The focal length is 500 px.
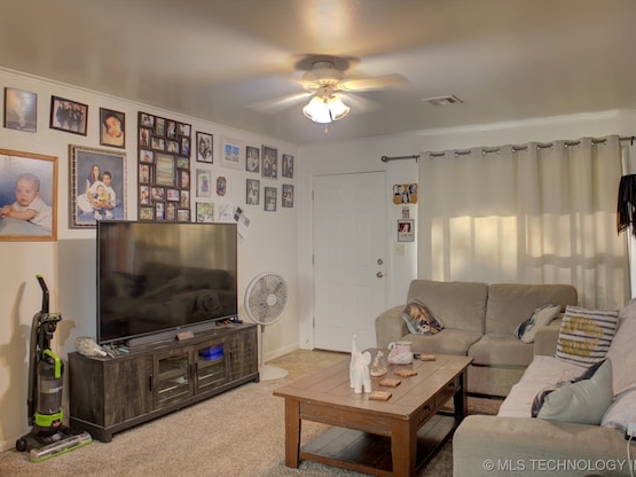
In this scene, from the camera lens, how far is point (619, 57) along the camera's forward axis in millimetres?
2926

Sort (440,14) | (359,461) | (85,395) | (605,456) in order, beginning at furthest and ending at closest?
(85,395)
(359,461)
(440,14)
(605,456)

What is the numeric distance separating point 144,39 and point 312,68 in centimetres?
94

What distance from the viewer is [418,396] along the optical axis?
262 cm

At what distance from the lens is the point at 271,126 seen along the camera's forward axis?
15.7 ft

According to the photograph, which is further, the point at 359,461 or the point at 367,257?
the point at 367,257

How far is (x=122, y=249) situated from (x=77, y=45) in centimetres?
132

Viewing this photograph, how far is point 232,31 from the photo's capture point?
8.22 ft

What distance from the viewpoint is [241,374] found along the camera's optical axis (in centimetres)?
422

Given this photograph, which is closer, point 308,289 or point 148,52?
point 148,52

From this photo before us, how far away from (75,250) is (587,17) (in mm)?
3320

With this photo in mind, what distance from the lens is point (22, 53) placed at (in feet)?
9.24

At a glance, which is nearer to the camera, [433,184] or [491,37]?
[491,37]

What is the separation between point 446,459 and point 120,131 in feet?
10.3

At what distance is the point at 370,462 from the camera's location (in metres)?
2.71

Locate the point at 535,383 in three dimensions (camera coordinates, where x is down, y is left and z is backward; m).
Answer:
(0.80, -1.21, -2.79)

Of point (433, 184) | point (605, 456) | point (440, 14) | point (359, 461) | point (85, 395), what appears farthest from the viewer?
point (433, 184)

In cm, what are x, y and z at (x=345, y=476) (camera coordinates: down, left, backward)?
(125, -14, -266)

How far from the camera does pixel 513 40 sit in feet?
8.64

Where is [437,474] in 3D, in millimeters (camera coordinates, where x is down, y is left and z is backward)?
(1235, -625, -2646)

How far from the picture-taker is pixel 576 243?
431cm

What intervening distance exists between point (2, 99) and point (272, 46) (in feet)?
5.68

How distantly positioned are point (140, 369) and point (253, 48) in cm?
217
